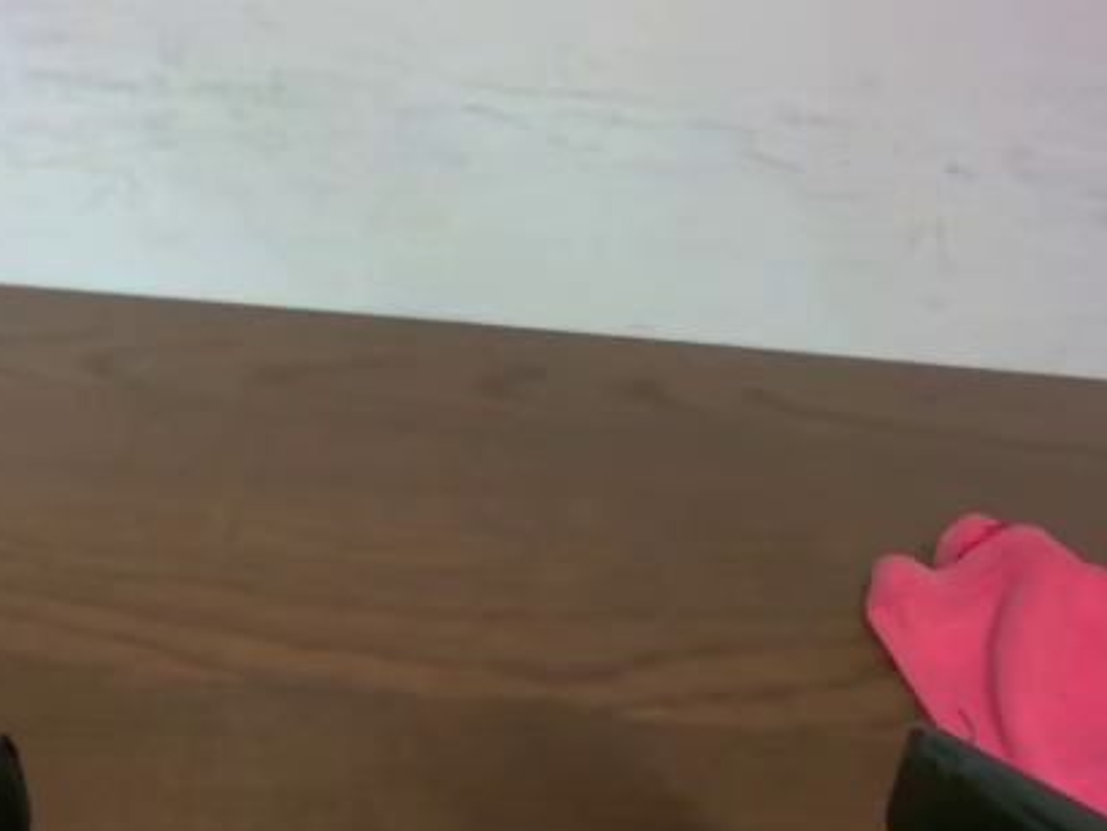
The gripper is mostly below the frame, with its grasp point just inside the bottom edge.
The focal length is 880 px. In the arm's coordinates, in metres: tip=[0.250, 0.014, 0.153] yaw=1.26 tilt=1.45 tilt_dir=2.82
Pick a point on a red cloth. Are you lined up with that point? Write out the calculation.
Red cloth: pixel (1100, 686)
Going straight down, the gripper lands: below the image
Gap right in the image ≈ 0.251 m
Gap up in the image ≈ 0.179 m
Image right, in the arm's axes = (cos(yaw), sin(yaw)) = (cos(1.26), sin(1.26)) = (0.306, 0.952)
Image up, in the arm's axes = (-sin(yaw), cos(yaw)) = (-0.952, 0.306)
Move = gap right · image right + gap up · image up = 0.251 · (0.306, 0.952) + 0.179 · (-0.952, 0.306) = (-0.094, 0.294) m
Target = tip + move = (0.250, 0.014) + (-0.094, 0.294) = (0.156, 0.308) m
Length of the move = √((-0.094)² + 0.294²) = 0.309 m
Lined up (within 0.02 m)? 0.309 ≥ 0.02, so no
